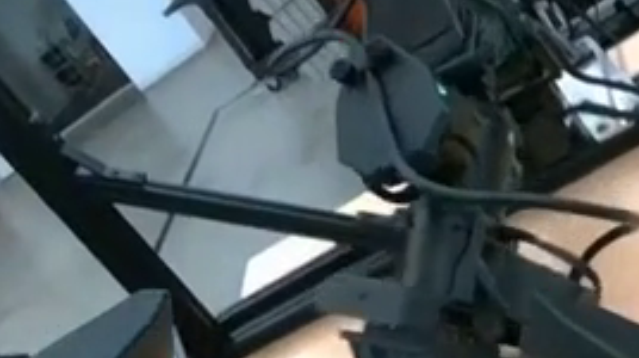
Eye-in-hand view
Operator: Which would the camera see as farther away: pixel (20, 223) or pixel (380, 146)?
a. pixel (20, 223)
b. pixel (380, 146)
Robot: a. pixel (20, 223)
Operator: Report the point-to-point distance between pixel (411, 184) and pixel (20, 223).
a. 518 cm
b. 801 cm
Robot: a. 518 cm
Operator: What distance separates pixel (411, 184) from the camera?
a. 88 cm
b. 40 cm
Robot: b. 40 cm
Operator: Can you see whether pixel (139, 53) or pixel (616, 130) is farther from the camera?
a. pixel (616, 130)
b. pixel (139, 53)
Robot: b. pixel (139, 53)
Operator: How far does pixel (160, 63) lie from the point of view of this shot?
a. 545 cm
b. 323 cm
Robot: a. 545 cm
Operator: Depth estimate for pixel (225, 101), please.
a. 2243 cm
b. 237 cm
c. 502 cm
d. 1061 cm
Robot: c. 502 cm
